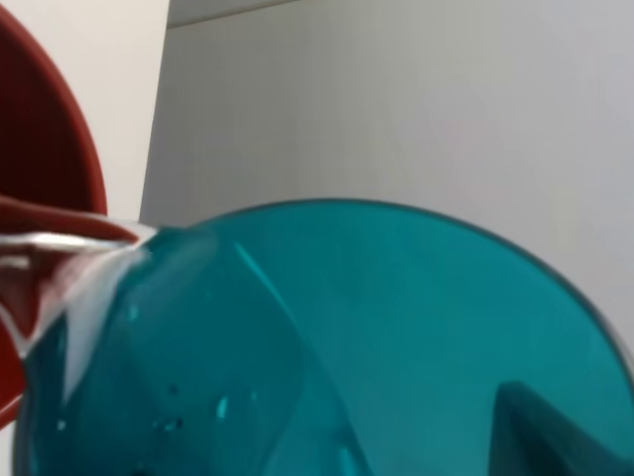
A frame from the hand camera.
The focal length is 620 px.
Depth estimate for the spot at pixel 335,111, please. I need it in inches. About 15.2 in.
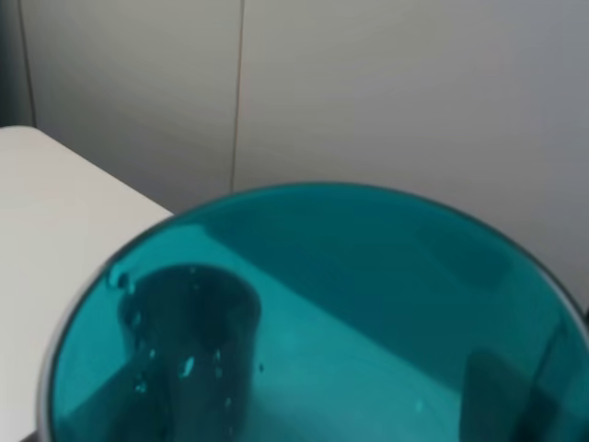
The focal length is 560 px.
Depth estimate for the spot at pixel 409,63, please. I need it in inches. About 19.0 in.
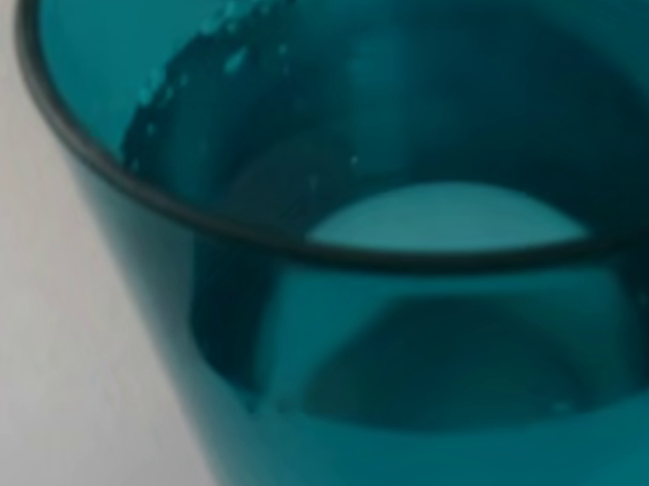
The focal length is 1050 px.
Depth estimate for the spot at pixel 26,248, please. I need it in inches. About 8.3 in.
